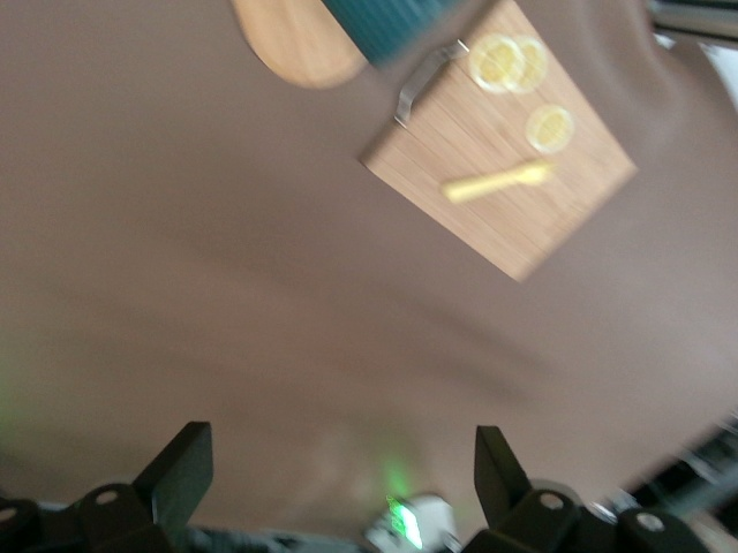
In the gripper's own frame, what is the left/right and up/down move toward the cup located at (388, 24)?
Right by 18mm and up by 186mm.
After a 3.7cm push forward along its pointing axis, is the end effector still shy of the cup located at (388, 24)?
Yes.
